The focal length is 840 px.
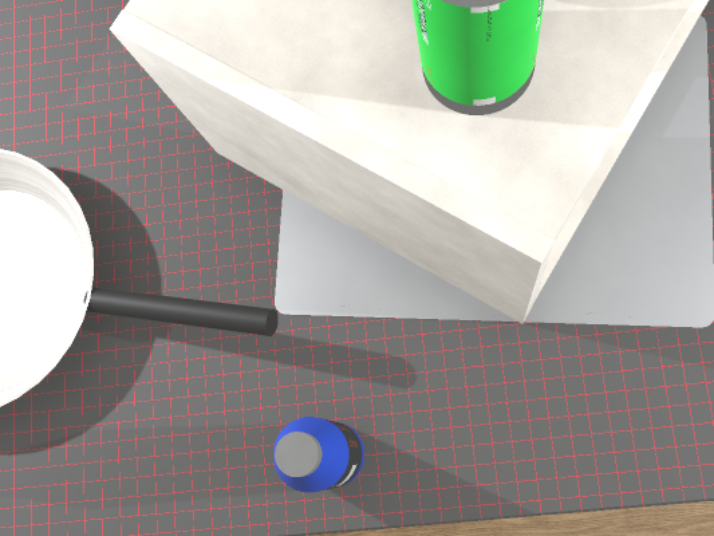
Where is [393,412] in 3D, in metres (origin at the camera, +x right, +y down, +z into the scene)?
(0.030, 0.121, 0.703)

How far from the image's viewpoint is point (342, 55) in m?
0.526

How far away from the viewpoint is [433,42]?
17.15 inches

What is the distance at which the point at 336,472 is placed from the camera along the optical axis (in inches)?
23.51

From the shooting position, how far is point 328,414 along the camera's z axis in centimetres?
71.1

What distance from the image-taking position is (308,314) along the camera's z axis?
730 millimetres

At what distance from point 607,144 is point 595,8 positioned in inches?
3.41

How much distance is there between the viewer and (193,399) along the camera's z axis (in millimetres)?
730

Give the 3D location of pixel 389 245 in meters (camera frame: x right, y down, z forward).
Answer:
(0.027, -0.019, 0.717)

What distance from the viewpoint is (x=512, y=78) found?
46.7 cm

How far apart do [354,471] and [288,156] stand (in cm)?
25.0

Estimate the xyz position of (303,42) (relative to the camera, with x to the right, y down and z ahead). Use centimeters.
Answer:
(-3.4, -14.2, 53.2)

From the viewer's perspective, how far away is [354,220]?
2.291 feet

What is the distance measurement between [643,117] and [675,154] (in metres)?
0.043

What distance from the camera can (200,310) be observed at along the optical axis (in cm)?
67.9
